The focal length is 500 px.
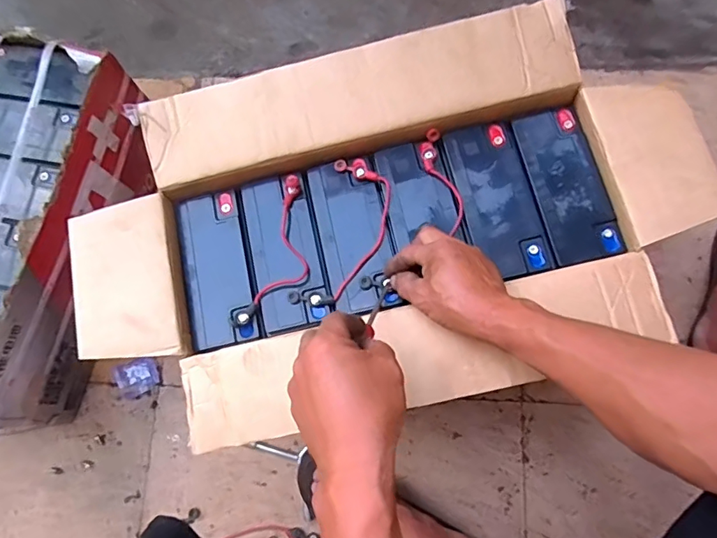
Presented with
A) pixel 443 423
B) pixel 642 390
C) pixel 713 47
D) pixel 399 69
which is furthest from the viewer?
pixel 713 47

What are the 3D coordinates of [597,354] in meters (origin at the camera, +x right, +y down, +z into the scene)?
(0.166, 0.060, 0.345)

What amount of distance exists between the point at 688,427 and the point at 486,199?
0.30m

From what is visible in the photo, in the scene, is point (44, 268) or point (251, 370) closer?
point (251, 370)

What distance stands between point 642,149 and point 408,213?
0.24 metres

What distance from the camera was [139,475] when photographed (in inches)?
26.58

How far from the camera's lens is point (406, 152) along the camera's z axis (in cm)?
55.3

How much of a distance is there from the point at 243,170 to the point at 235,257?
9.7cm

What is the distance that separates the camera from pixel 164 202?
1.777ft

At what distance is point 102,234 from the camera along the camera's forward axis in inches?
20.44

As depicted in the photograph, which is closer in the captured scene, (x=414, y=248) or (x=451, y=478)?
(x=414, y=248)

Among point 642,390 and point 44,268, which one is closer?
point 642,390

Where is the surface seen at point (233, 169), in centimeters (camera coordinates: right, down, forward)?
(-13.7, -10.8, 54.3)

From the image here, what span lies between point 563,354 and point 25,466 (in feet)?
2.36

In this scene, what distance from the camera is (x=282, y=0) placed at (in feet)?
2.79

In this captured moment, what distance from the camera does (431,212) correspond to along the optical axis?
531 millimetres

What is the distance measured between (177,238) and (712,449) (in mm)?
502

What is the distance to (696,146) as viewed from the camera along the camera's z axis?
490mm

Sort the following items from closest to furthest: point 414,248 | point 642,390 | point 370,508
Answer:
point 370,508
point 642,390
point 414,248

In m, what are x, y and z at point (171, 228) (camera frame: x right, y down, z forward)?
(-0.203, -0.044, 0.543)

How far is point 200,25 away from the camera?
83.9 centimetres

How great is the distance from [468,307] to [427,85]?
0.25 meters

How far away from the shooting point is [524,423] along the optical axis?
25.11 inches
